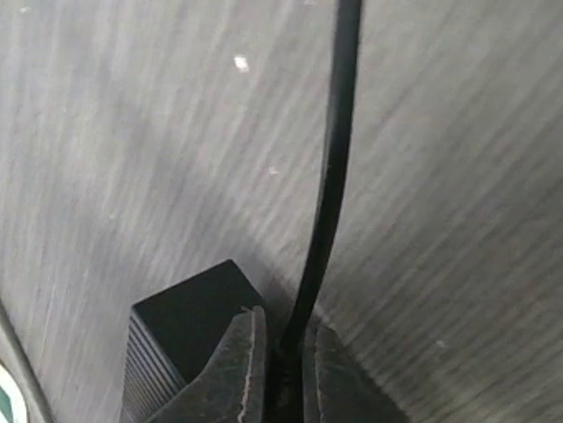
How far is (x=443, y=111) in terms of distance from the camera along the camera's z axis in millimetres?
121

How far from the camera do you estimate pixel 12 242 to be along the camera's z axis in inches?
12.54

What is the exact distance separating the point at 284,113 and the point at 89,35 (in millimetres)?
81

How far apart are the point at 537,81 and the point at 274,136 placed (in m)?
0.064

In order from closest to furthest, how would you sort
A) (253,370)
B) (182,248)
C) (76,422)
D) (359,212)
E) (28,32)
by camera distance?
1. (253,370)
2. (359,212)
3. (182,248)
4. (28,32)
5. (76,422)

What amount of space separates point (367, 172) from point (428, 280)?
2.4cm

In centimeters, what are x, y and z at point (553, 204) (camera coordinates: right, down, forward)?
(4.2, -0.1, 11.0)

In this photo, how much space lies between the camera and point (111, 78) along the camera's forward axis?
20.4cm

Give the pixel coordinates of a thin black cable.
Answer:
[337, 142]

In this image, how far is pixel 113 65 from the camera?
0.201m

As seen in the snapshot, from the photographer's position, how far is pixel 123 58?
7.71 inches

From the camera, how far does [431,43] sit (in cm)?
11.9

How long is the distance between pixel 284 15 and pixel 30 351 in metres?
0.264

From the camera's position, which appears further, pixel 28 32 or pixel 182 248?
pixel 28 32

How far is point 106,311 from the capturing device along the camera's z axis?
0.260 metres

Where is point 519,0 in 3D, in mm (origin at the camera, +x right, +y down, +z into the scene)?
(35, -31, 105)

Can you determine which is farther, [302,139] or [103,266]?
[103,266]

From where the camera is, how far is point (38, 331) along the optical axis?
0.330 m
